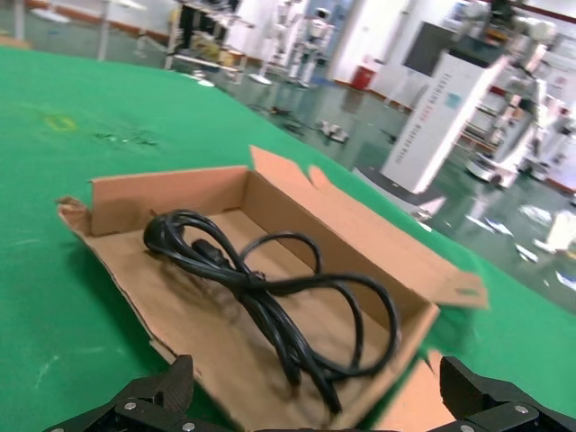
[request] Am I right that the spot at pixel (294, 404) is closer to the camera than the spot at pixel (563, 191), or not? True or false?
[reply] true
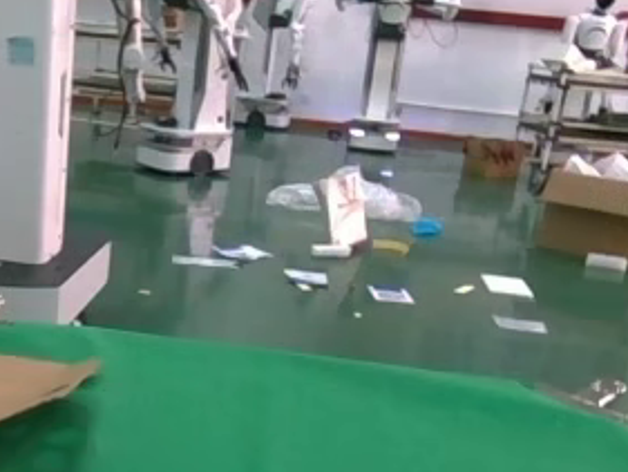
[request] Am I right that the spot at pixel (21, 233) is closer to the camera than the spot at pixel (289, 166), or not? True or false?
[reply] true
